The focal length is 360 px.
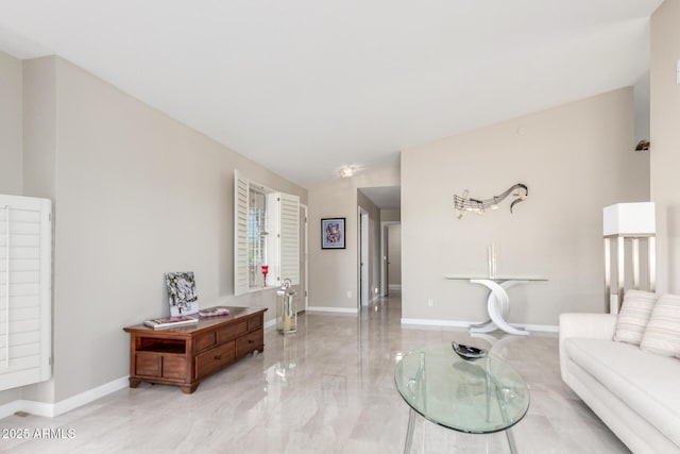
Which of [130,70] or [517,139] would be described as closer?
[130,70]

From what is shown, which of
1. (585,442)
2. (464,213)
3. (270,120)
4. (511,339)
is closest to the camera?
(585,442)

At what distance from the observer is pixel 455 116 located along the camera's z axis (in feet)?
15.6

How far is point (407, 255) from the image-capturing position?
5.63m

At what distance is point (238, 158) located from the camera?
462 cm

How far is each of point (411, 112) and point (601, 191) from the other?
9.44 feet

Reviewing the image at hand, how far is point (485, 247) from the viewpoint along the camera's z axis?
17.4ft

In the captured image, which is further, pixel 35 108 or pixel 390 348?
pixel 390 348

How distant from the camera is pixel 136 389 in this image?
291 cm

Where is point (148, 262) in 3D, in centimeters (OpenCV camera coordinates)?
(-167, 31, 317)

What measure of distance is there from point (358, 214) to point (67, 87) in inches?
190

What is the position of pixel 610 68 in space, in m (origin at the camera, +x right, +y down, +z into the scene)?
(3.09, -1.81, 4.16)

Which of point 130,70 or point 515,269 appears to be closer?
point 130,70

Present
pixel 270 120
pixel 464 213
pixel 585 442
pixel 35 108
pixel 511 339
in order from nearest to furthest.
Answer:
pixel 585 442 < pixel 35 108 < pixel 270 120 < pixel 511 339 < pixel 464 213

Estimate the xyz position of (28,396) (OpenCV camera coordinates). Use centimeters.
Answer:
(-212, 115, 248)

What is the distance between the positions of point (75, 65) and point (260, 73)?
1290 mm

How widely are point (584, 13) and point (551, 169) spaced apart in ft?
8.19

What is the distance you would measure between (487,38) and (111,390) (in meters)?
4.15

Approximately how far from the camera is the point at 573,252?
4.98 metres

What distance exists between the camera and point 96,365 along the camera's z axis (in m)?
2.71

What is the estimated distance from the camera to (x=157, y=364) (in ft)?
9.45

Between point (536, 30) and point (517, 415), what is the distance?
9.97 ft

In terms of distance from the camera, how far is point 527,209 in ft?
17.0
